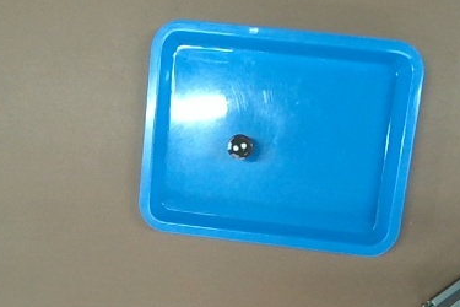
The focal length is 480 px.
[INFO] breadth of the blue tray (mm): 330
[INFO] the blue tray depth estimate (mm): 608
